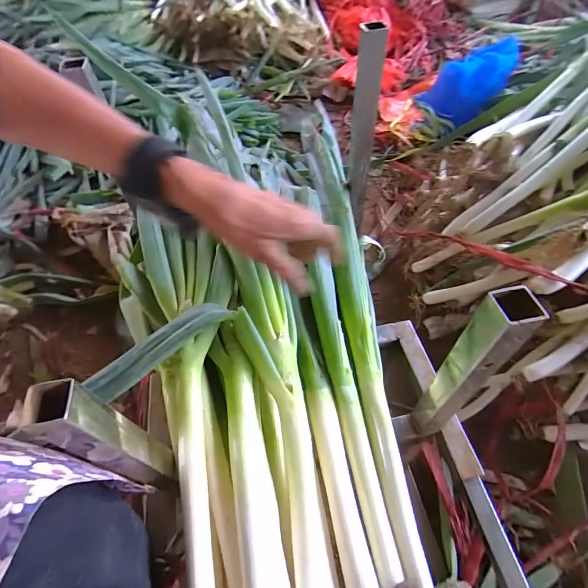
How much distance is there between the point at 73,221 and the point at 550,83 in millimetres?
1011

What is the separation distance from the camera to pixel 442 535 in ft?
1.511

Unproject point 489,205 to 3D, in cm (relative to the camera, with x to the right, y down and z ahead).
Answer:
(33.9, -15.4, 62.7)

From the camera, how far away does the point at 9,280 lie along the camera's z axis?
29.26 inches

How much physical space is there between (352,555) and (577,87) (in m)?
0.957

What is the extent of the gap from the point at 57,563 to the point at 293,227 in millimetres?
250

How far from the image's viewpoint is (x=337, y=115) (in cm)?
111.8

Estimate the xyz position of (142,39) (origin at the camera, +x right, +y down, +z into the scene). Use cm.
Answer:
(-57.1, -95.7, 135.6)

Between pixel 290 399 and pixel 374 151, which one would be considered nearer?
pixel 290 399

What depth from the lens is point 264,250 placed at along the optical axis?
0.980 feet

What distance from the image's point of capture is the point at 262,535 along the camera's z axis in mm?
309

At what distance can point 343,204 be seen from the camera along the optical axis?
0.504 meters

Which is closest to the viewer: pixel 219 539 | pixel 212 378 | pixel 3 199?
pixel 219 539

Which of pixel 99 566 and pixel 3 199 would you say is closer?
pixel 99 566

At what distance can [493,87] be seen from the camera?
922mm

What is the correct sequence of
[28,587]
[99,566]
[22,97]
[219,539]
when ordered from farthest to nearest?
[219,539] → [22,97] → [99,566] → [28,587]

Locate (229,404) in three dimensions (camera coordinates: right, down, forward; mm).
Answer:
(-61, 104, 341)

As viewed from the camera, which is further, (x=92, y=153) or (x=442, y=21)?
(x=442, y=21)

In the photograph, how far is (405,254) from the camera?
2.518 feet

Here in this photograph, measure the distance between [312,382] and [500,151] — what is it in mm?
588

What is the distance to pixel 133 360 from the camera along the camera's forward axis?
0.340 m

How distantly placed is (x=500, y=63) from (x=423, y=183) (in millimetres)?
397

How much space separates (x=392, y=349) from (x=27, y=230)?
885mm
